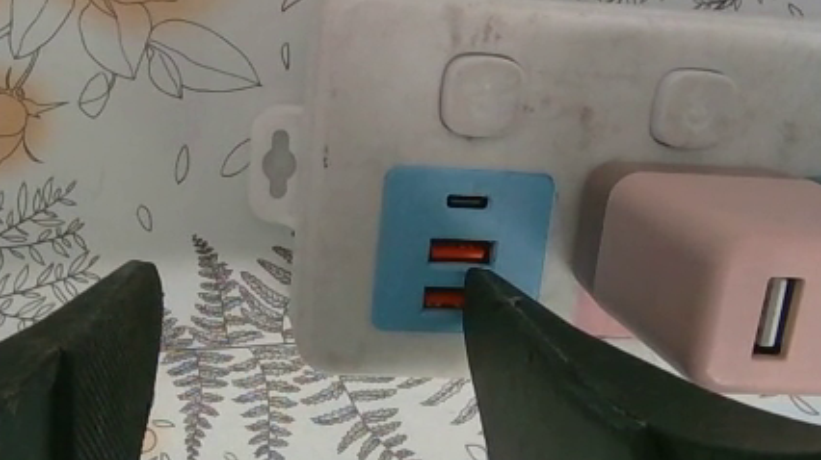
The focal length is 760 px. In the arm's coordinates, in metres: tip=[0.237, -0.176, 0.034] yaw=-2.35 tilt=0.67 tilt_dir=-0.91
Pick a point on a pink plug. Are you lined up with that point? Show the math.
Pink plug: pixel (764, 281)
Going straight down, the gripper lands at: (309, 280)
Error right in the image ≈ 0.059 m
Error up in the image ≈ 0.014 m
Image right, in the arm's axes = (cos(yaw), sin(yaw)) = (cos(-2.35), sin(-2.35)) = (-0.703, -0.711)
Image up, in the arm's axes = (-sin(yaw), cos(yaw)) = (0.711, -0.703)
Move = error right × image right + error up × image up = 0.059 × (-0.703, -0.711) + 0.014 × (0.711, -0.703) = (-0.032, -0.052) m
Goal = tip + move = (0.237, -0.176) + (-0.032, -0.052) = (0.205, -0.228) m
Length of the move = √((-0.032)² + (-0.052)²) = 0.061 m
Lined up (within 0.02 m)? 0.061 ≥ 0.02, so no
